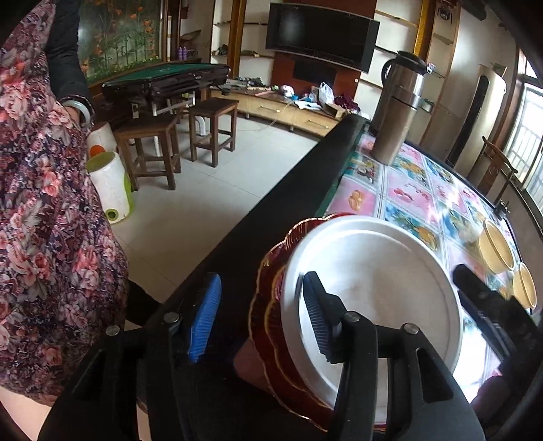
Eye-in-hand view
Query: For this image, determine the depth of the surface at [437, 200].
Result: 352 millimeters.
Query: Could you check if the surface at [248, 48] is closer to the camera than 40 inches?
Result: No.
